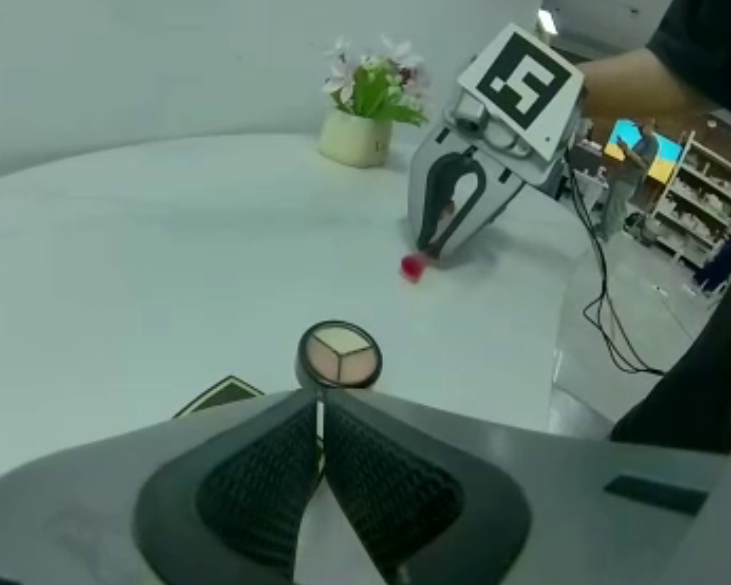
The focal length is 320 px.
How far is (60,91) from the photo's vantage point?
0.218 m

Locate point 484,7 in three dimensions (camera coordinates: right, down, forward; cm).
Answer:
(48.5, -100.3, 87.3)

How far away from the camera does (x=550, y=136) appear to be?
0.640ft

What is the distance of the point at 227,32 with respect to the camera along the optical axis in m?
0.337

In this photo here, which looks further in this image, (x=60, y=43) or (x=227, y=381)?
(x=60, y=43)

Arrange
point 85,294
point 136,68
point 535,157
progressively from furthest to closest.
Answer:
point 136,68 → point 535,157 → point 85,294

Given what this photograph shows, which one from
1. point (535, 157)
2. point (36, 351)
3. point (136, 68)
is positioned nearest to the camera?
point (36, 351)

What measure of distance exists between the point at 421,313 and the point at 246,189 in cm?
23.2

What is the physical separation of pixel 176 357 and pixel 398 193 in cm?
35.9

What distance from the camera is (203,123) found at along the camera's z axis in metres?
0.405

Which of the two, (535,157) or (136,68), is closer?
(535,157)

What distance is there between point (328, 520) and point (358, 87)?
0.465 metres

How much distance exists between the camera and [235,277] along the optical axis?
0.223m

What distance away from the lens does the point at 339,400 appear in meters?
0.104

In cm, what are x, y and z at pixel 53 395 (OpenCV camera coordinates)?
(-15.4, 6.2, 11.7)

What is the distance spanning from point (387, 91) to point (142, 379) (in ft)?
1.428

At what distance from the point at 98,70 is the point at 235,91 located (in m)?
0.217

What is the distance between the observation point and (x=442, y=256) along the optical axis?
11.42 inches

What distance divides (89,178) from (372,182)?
36.6 cm

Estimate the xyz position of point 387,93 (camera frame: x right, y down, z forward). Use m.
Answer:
(0.039, -0.273, 0.392)

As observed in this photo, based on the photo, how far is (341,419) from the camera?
99 mm

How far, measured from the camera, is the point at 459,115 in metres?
0.225

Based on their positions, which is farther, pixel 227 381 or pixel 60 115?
pixel 60 115
